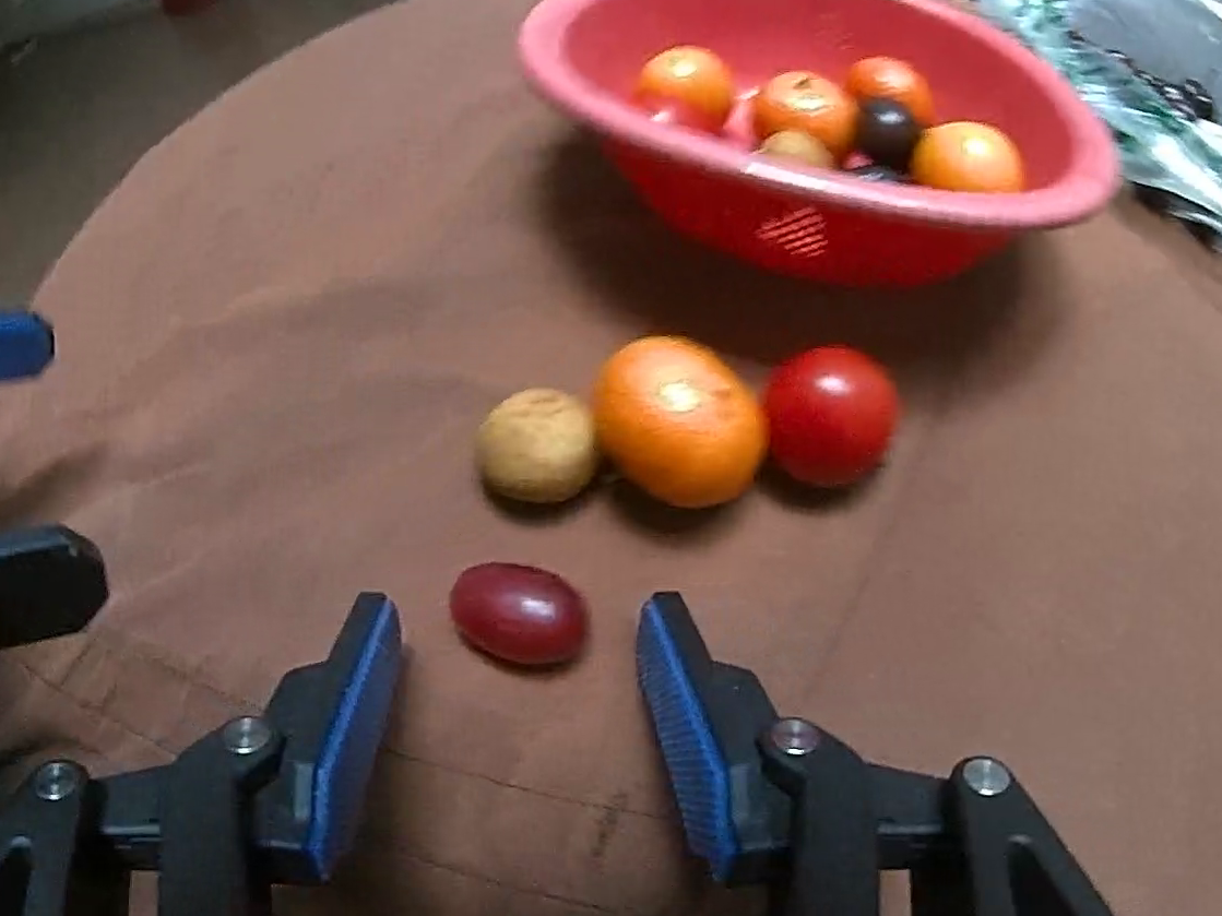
Suppose you list the objects from nearest to farthest relative to the camera. Is the small dark red oval fruit located at (522, 616) listed earlier than the dark purple fruit located at (886, 133)? -> Yes.
Scrolling through this picture from its upper end, which of the small dark red oval fruit located at (522, 616) or the dark purple fruit located at (886, 133) do you come across first? -> The dark purple fruit.
If a grasp were aimed at the exact centre of this view, on which side of the gripper would the tomato located at (831, 404) be, left or right? -> Right.
If the image were mistakenly rotated 180 degrees, which side of centre would the tomato located at (831, 404) land on, right or left? -> Left.
To crop away whatever lies beyond the small dark red oval fruit located at (522, 616), on the side opposite the dark purple fruit located at (886, 133), which edge of the image would you trim, right or left? -> Left.
